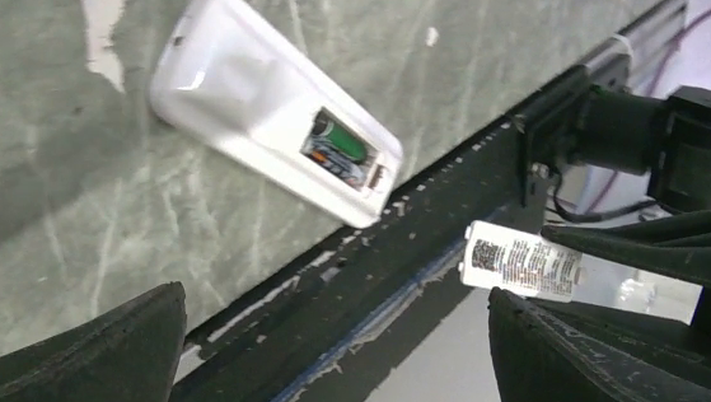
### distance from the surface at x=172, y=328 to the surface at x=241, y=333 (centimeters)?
11.6 centimeters

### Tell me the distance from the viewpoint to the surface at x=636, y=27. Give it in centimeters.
It's about 53.8 centimeters away.

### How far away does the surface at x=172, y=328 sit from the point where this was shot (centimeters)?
Maybe 13.9 centimeters.

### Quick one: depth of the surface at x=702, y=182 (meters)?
About 0.384 meters.

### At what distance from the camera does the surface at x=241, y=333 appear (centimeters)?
It's roughly 25.1 centimeters from the lens.

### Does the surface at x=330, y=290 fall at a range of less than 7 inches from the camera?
no

